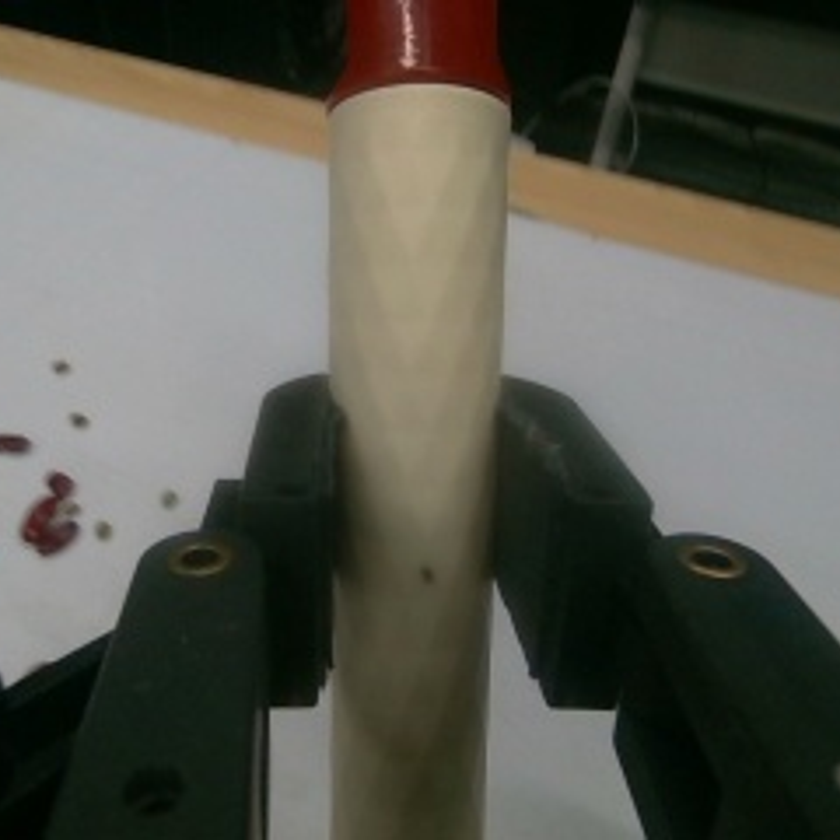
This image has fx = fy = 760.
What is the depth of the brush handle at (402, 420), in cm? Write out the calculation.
Physical span ≈ 1.8 cm
Edge pixels: (344, 420), (491, 420)
Span in pixels = 491 − 344 = 147 px
Depth = focal length × physical span / span in pixels = 760 × 1.8 / 147 = 9.3 cm
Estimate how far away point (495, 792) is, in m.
0.20
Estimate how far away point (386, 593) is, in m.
0.09
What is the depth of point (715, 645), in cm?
6.1
